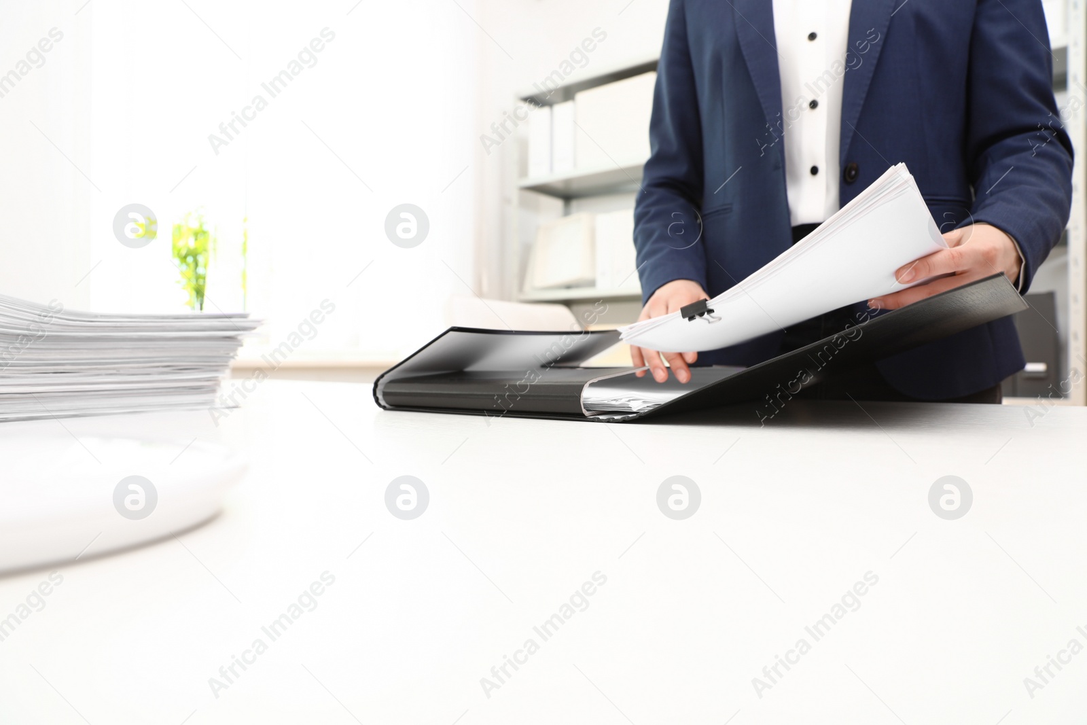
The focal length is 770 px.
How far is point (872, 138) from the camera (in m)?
0.935
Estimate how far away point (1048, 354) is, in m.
1.866
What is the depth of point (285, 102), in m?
2.260
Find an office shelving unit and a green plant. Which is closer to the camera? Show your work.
Office shelving unit: pixel (579, 189), depth ≈ 294.9 cm
Green plant: pixel (193, 255), depth ≈ 201.5 cm
Comparison: 201.5 < 294.9
Closer: green plant
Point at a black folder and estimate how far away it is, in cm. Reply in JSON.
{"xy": [564, 377], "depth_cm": 66.7}
